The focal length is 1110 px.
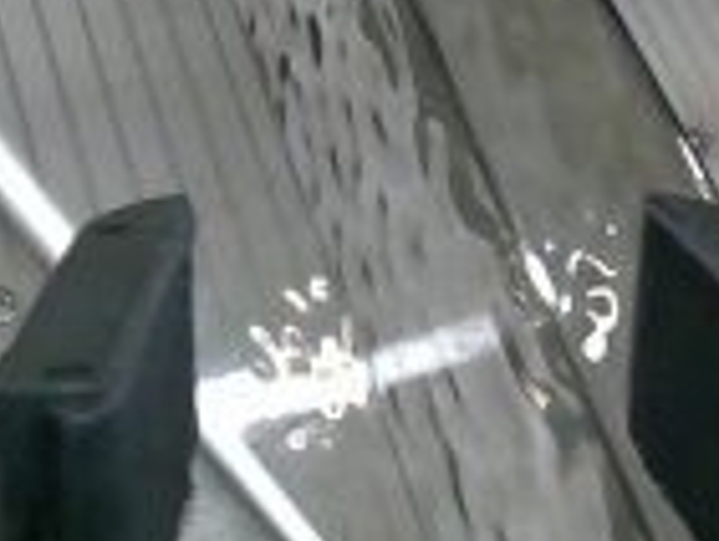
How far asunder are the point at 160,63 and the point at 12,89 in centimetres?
3.5

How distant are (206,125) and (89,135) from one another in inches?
1.09

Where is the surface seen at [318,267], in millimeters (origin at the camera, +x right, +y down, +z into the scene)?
(-9, -1, 254)

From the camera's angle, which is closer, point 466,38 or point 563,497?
point 563,497

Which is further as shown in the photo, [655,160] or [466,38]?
[466,38]

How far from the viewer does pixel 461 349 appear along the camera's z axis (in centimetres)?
21.0

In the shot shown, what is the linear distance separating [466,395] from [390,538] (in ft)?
0.138

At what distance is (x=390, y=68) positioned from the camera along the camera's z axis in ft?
0.695

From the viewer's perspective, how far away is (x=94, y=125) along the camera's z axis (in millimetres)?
248

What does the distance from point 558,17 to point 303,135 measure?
2.51 inches

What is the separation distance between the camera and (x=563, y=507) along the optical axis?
192 mm

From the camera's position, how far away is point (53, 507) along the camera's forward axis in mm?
74

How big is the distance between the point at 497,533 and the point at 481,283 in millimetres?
49

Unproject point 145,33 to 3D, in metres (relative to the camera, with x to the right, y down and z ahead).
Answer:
(-0.052, -0.057, 0.262)

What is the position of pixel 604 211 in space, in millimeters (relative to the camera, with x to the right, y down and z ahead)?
(50, -12, 230)

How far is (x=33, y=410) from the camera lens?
74 millimetres

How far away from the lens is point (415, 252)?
0.717ft

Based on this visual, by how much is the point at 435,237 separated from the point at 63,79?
0.324 ft

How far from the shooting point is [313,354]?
24.5 centimetres

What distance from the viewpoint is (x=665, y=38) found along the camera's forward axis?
319 millimetres
